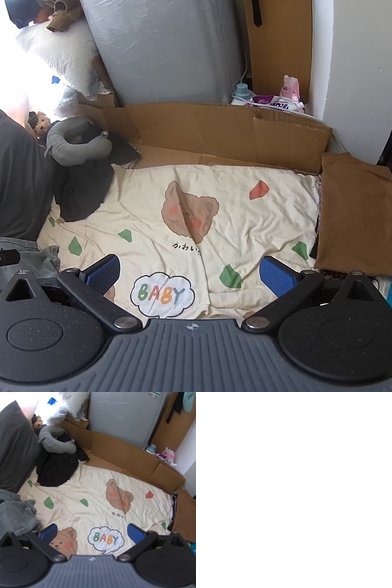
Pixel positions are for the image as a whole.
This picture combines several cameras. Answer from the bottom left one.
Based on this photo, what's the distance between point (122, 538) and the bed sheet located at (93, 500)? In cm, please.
Estimated: 27 centimeters.

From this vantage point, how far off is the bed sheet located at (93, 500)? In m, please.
The camera is 0.65 meters from the bed sheet located at (93, 500).

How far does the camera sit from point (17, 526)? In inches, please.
Around 14 inches.

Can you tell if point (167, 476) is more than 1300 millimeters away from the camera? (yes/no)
No

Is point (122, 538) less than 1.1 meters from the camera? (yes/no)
Yes

